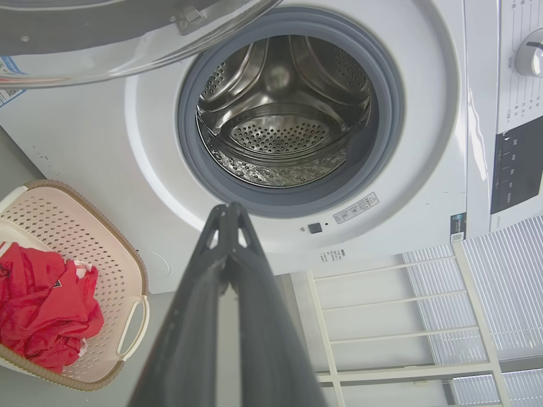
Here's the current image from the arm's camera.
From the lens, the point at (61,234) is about 46.7 cm away.
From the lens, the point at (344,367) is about 202.7 cm away.
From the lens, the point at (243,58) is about 71.5 cm away.
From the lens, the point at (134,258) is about 52.3 cm away.
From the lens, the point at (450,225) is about 53.2 cm away.
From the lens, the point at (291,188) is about 56.1 cm away.
